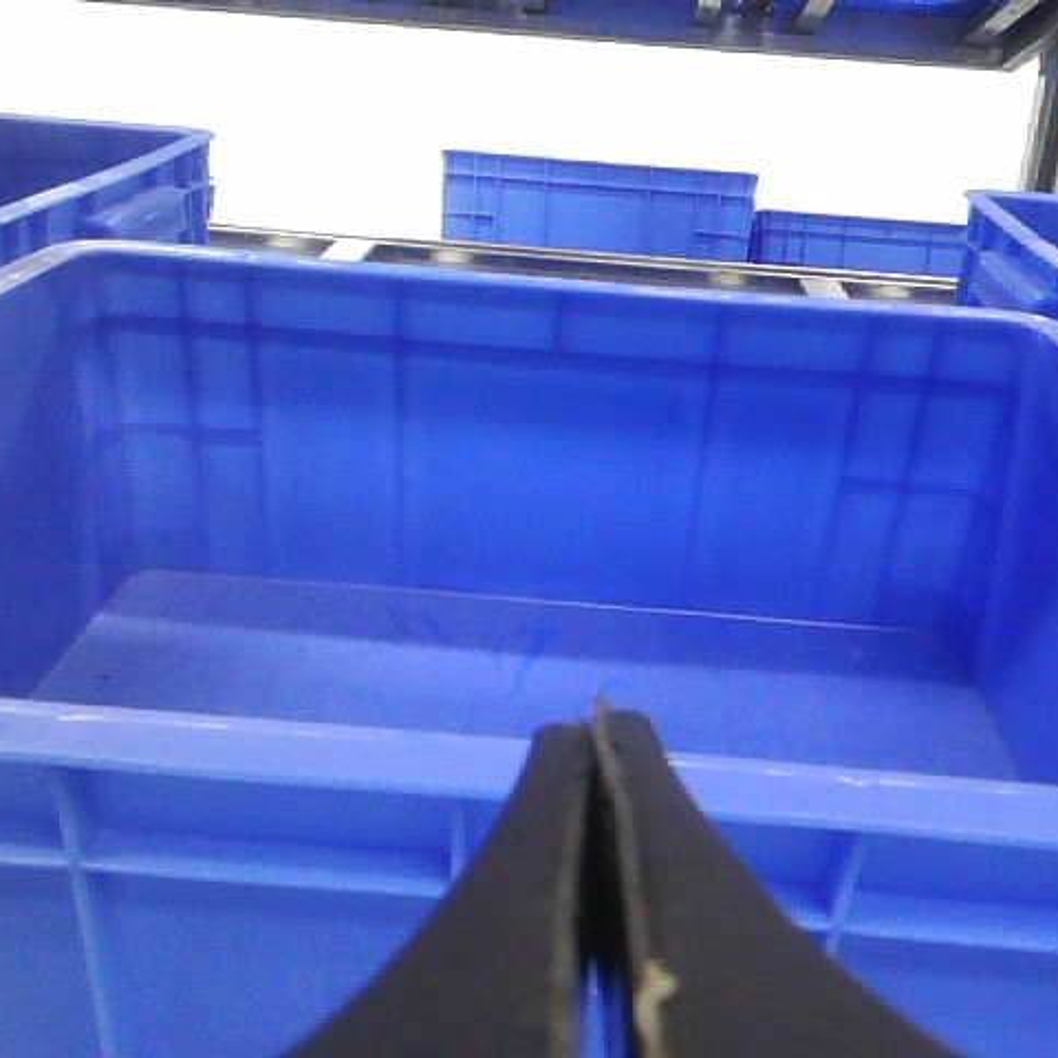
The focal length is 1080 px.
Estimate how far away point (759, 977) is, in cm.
6.9
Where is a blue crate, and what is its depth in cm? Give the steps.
Position in the image: (514, 199)
Edges: (443, 194), (750, 218)
Size in the image = sqrt((750 - 443)**2 + (218 - 194)**2) = 308 px
True size ~ 39.5 cm
Distance = focal length * true size / size in the image = 1080 * 39.5 / 308 = 138.5 cm
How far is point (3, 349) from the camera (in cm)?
40.1
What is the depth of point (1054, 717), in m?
0.41
